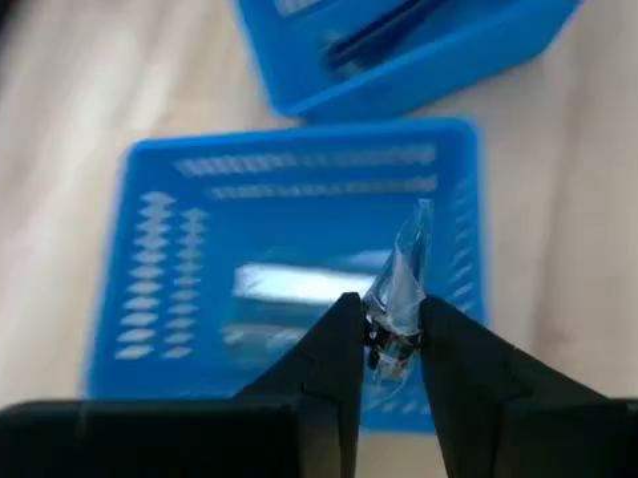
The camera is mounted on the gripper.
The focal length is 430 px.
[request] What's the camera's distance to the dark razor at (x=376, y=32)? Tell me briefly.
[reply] Approximately 22.1 centimetres.
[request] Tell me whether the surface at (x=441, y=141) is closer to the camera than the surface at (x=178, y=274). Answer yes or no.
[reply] Yes.
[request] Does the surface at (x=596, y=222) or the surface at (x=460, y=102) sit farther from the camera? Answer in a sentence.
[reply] I'd go with the surface at (x=460, y=102).
